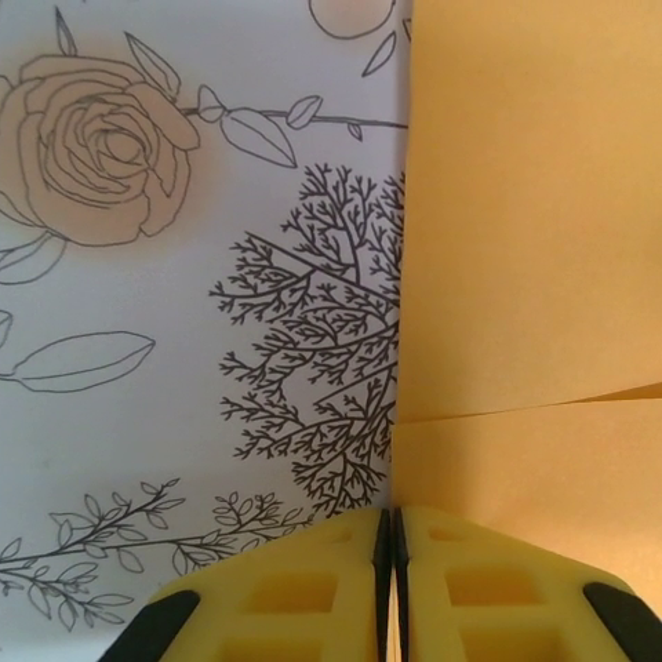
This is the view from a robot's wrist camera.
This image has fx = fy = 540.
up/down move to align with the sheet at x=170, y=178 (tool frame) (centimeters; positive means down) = -6
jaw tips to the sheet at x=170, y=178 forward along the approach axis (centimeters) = 1
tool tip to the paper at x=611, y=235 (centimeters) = 6
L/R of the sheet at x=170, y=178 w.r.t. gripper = left
